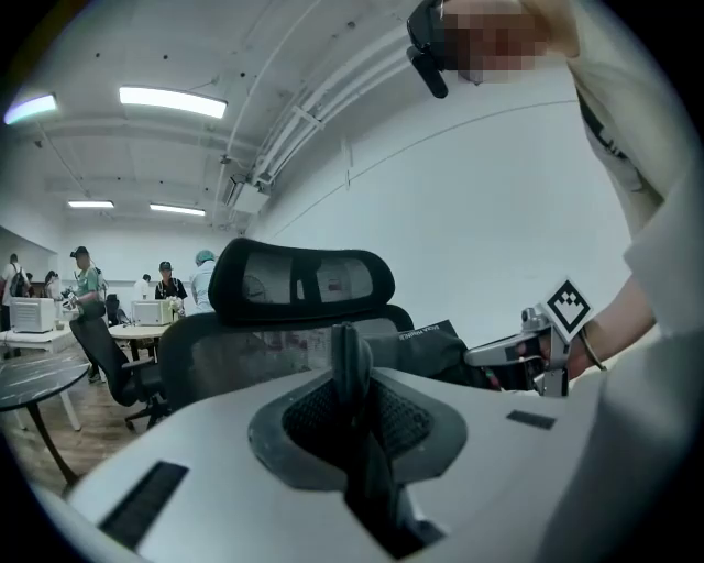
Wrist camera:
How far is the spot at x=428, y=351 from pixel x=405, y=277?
98.7 centimetres

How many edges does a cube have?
Twelve edges

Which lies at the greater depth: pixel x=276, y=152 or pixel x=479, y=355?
pixel x=276, y=152

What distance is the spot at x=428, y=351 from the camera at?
24.2 centimetres

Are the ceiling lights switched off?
No, the ceiling lights are on.

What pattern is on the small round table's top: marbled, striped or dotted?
Marbled

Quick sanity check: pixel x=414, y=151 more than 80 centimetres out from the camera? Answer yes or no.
yes

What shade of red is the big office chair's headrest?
Black

